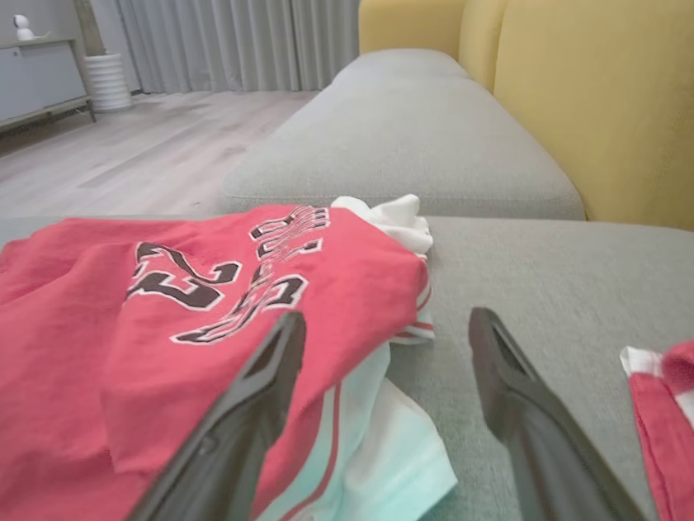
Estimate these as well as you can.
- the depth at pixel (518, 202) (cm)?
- Close to 55.4cm.
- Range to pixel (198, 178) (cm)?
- That's 171.1cm.
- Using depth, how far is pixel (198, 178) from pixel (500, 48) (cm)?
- Straight line: 121.4cm.
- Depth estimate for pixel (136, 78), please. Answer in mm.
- It's about 3659mm away.
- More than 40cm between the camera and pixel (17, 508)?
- no
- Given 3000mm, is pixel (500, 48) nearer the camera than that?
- yes
